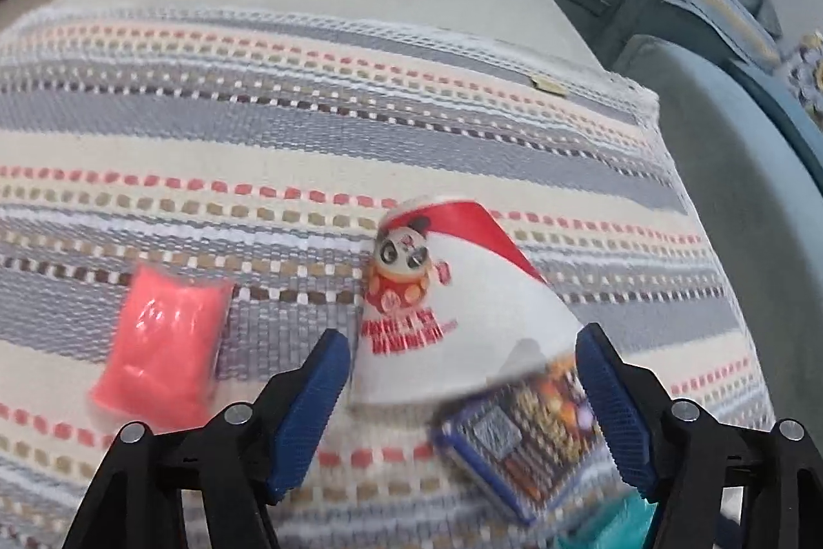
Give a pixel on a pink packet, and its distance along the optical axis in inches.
164,345, 4 inches

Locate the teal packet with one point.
607,542

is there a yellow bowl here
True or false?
False

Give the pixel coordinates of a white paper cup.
458,316

